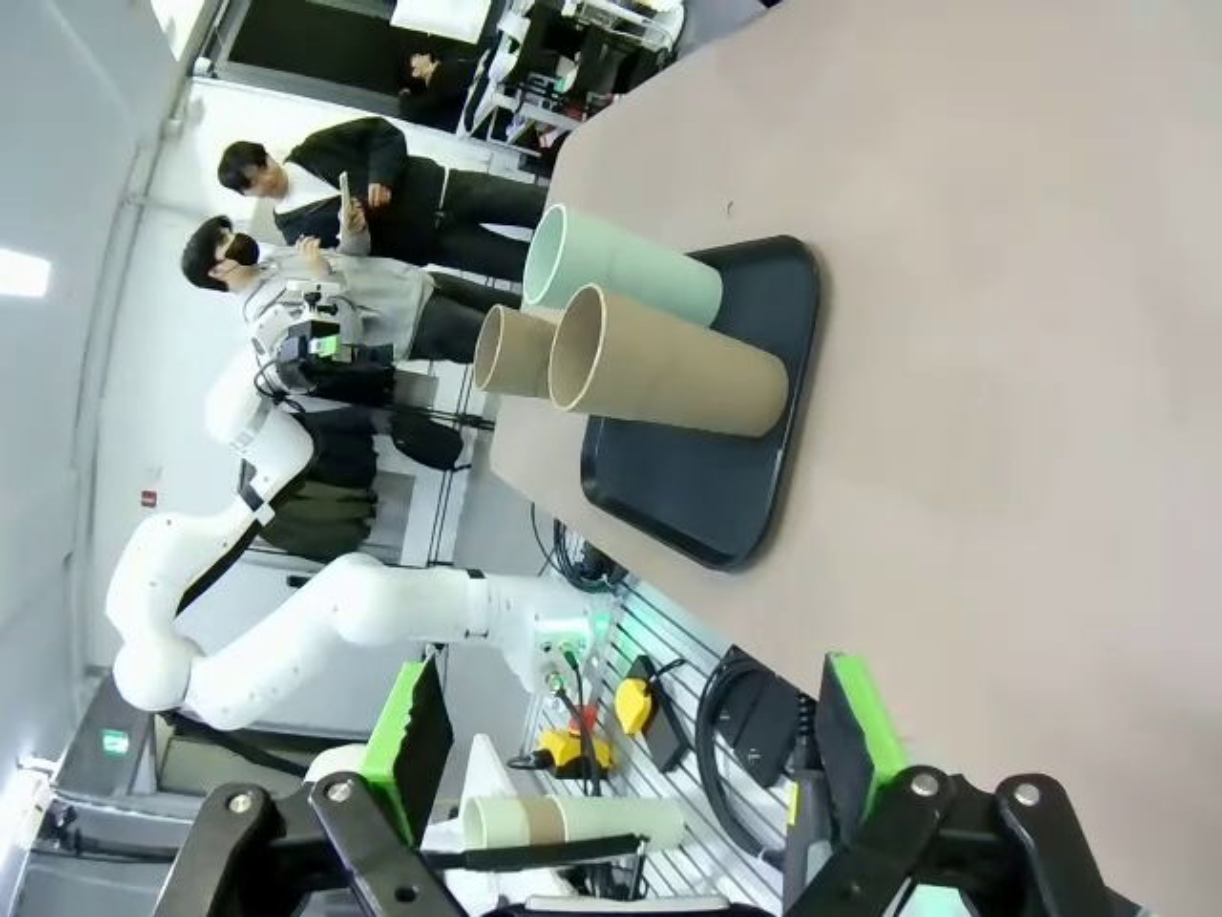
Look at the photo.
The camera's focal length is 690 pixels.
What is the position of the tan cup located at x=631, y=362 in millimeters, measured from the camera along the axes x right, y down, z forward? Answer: (11, -75, 426)
